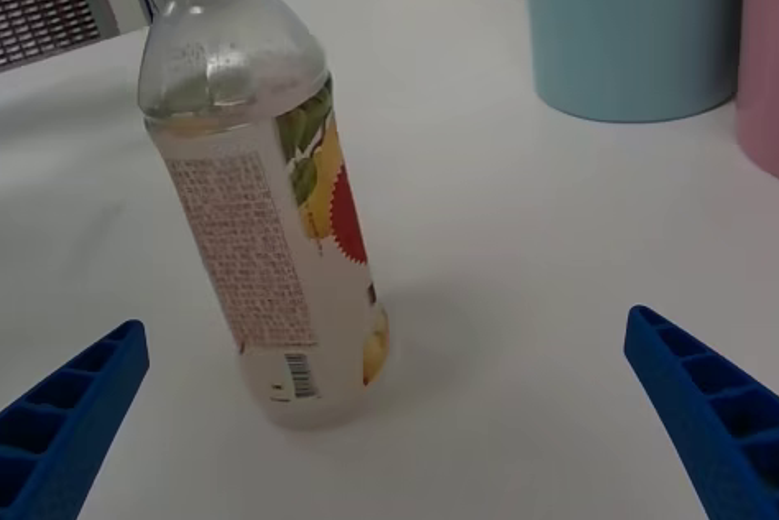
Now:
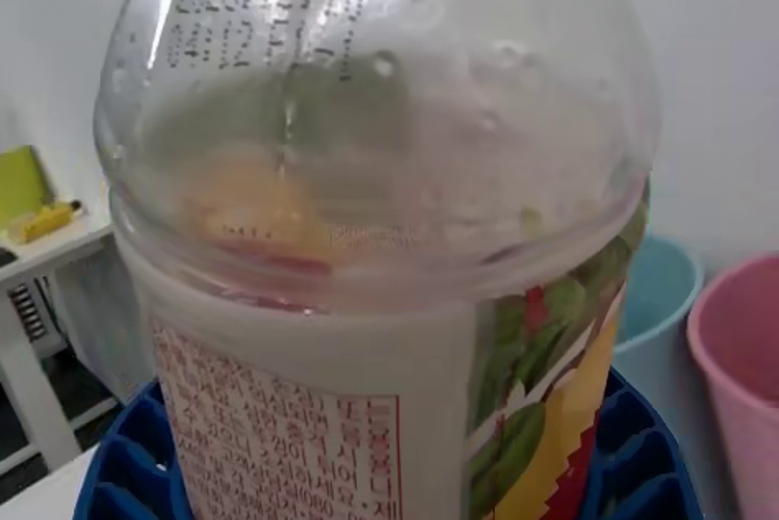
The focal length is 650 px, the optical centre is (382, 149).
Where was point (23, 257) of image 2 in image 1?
out of view
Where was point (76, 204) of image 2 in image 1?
out of view
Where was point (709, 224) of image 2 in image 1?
out of view
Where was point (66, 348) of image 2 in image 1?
hidden
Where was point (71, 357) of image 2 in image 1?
hidden
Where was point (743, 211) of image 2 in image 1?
out of view
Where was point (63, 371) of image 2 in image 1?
hidden
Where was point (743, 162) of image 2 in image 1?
out of view
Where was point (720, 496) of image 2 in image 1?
out of view
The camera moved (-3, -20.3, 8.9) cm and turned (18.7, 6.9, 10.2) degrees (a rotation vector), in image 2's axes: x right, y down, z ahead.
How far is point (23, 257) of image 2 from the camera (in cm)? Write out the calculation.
Match in image 1: out of view, so can't triangulate
Estimated depth ≈ 145.6 cm
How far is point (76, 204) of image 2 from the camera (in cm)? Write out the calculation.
Match in image 1: out of view, so can't triangulate
Estimated depth ≈ 173.9 cm
